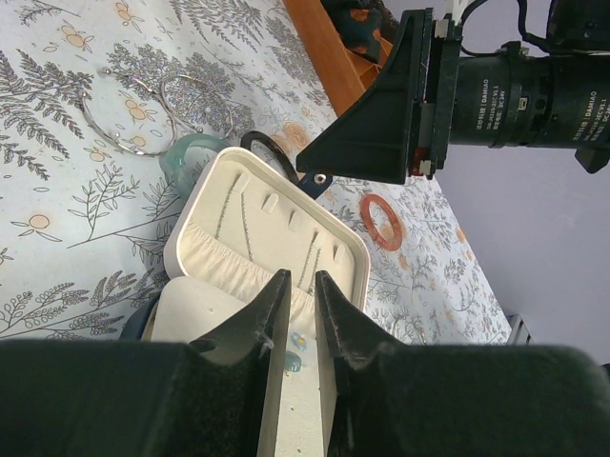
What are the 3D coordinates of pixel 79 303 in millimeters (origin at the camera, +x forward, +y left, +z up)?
(185, 115, -35)

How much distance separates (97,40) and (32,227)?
155mm

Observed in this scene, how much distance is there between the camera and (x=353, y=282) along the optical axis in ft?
1.047

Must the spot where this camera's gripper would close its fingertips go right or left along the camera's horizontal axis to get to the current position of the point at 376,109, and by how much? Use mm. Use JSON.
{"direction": "right", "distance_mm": 48}

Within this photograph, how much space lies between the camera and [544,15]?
0.611m

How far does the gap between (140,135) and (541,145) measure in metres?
0.265

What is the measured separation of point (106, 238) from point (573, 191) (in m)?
0.713

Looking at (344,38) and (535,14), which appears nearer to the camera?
(344,38)

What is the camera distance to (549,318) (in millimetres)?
689

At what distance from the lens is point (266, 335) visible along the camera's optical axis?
0.085 m

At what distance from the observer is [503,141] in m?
0.235

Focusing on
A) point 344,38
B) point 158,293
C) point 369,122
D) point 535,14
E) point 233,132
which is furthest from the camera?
point 535,14

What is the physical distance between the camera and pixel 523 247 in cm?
68.8

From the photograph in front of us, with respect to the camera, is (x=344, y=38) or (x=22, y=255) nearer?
(x=22, y=255)

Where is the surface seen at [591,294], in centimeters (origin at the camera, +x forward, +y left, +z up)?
(64.4, -50.0, -10.8)

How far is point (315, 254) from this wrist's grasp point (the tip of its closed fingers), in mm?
148

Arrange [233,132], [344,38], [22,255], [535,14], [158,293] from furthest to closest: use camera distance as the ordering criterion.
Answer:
[535,14] > [344,38] > [233,132] > [158,293] > [22,255]

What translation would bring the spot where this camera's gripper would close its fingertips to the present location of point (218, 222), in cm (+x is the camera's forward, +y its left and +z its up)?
(9.4, 5.4, 2.6)

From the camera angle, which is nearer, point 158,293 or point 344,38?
point 158,293

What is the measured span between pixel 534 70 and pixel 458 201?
0.546 m

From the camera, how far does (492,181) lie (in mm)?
695

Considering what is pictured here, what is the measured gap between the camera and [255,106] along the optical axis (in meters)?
0.367

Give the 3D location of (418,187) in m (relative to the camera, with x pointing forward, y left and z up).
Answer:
(0.607, -0.183, 0.076)

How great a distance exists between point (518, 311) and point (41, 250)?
77.8 centimetres

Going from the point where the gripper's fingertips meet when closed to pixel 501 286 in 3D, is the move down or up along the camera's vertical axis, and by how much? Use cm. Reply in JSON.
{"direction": "down", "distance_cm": 8.5}

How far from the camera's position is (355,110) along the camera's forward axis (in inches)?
9.38

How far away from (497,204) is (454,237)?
0.464 feet
